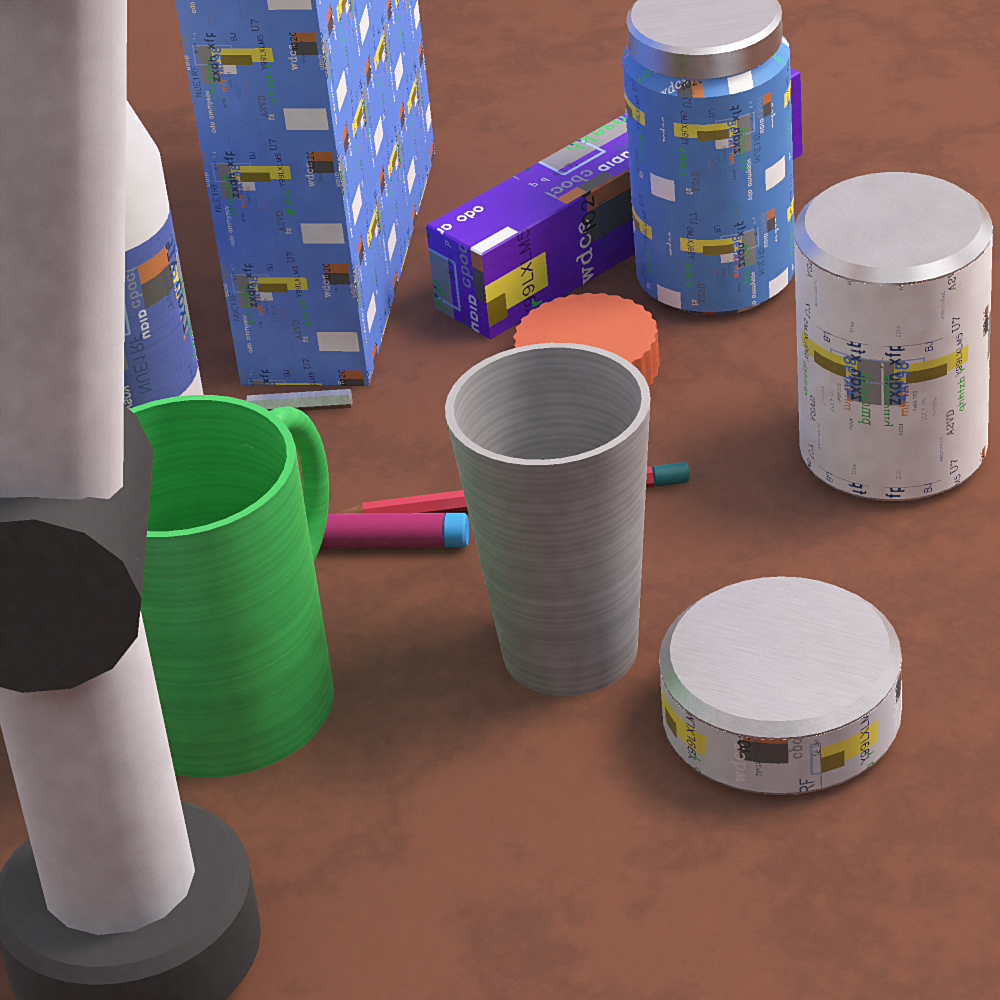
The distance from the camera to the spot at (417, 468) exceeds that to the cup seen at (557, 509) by 18.0 centimeters.
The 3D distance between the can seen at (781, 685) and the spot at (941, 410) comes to 15.7 centimeters.
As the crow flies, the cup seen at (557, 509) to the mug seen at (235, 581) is 11.3 centimeters.
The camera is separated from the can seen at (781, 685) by 101.9 centimeters.
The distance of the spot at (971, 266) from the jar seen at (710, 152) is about 15.4 centimeters.
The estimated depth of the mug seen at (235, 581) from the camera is 100.7 centimeters.
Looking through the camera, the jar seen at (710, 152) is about 120.1 centimeters away.
